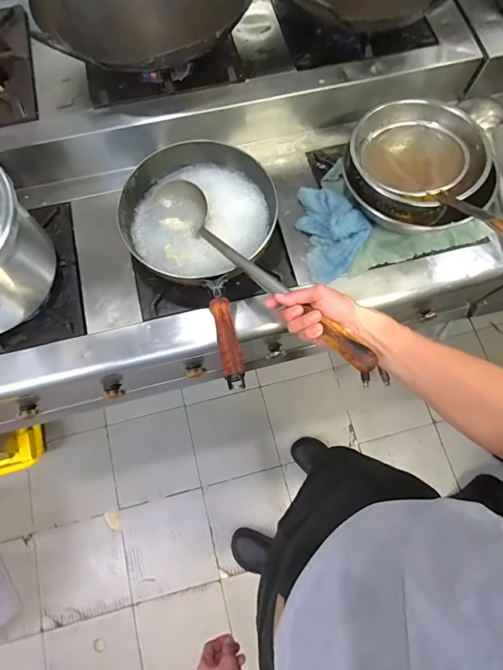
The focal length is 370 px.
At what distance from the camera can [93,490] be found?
136.5 cm

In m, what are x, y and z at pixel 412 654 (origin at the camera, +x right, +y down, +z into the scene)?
(0.108, 0.215, 0.252)

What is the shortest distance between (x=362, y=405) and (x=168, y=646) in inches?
41.31

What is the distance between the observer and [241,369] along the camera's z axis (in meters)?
0.502

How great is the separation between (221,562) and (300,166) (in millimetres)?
1275

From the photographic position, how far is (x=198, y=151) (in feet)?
2.314

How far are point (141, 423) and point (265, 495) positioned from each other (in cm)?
53.1

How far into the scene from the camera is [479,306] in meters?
0.978

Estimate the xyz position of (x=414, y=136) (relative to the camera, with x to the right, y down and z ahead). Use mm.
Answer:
(325, -395, 744)

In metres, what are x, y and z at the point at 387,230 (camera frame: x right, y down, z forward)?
(0.270, -0.208, 0.743)

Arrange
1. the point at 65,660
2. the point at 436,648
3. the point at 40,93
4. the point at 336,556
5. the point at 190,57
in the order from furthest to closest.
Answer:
1. the point at 65,660
2. the point at 40,93
3. the point at 190,57
4. the point at 336,556
5. the point at 436,648

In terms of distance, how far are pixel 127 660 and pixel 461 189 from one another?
64.87 inches

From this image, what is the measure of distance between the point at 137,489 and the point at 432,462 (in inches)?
42.64

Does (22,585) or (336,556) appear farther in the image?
(22,585)

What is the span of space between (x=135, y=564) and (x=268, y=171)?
132.1 centimetres

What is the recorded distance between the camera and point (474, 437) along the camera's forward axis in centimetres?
43.3

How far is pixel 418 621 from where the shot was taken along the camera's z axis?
26.5 cm

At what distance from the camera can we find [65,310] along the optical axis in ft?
2.310

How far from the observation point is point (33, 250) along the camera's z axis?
66.9cm

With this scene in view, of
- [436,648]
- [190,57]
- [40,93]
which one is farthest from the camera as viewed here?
[40,93]

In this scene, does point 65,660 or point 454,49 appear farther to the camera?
point 65,660

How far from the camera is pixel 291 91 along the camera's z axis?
749mm

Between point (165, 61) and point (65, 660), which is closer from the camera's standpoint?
point (165, 61)
